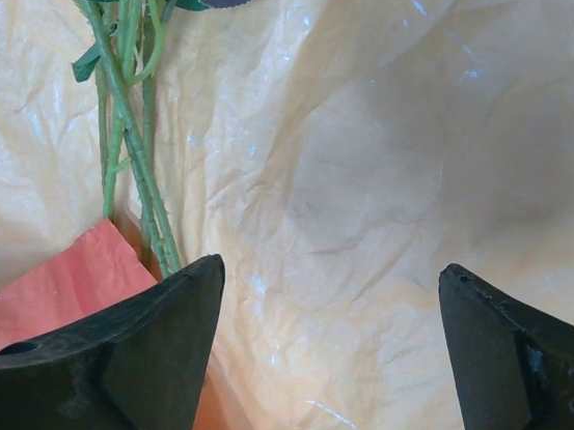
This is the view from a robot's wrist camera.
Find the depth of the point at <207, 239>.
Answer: Approx. 9.6 in
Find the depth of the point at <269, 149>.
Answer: Approx. 7.9 in
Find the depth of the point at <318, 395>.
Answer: Approx. 9.6 in
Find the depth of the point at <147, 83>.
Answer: Approx. 8.8 in
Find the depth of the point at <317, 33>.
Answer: Approx. 6.8 in
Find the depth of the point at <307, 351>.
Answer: Approx. 9.2 in
